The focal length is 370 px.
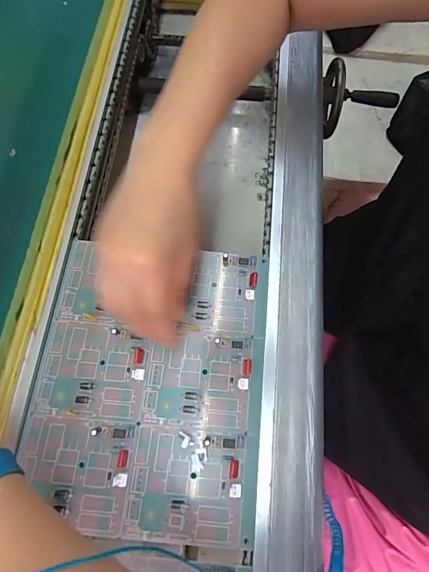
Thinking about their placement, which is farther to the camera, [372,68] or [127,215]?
[372,68]

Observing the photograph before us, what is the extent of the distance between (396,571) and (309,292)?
32.2 centimetres

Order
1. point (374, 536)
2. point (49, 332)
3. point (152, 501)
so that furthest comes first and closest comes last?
1. point (374, 536)
2. point (49, 332)
3. point (152, 501)

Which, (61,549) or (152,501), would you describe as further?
(152,501)

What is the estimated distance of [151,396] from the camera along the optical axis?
0.315 meters

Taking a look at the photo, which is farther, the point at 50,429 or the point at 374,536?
the point at 374,536

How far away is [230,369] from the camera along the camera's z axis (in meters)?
0.317

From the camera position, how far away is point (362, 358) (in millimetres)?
331

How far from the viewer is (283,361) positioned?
30.9 cm

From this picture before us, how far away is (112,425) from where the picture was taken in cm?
31.0

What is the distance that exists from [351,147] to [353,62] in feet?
0.550

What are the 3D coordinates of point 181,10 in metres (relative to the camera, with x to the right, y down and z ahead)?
(-0.049, -0.426, 0.526)

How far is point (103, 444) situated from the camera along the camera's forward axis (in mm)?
307

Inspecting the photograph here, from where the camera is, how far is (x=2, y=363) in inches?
12.24

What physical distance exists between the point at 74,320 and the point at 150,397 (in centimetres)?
9.2

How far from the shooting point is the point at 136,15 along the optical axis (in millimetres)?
415

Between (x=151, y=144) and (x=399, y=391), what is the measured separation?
258mm

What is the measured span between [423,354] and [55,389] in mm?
275

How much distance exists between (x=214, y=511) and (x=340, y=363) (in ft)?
0.554

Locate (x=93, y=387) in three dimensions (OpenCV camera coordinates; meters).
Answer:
(-0.095, 0.077, 0.317)

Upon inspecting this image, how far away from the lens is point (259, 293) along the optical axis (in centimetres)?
33.0

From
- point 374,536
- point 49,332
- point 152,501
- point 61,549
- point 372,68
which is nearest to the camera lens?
point 61,549

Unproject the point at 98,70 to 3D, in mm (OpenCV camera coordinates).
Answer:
(-125, -236, 386)
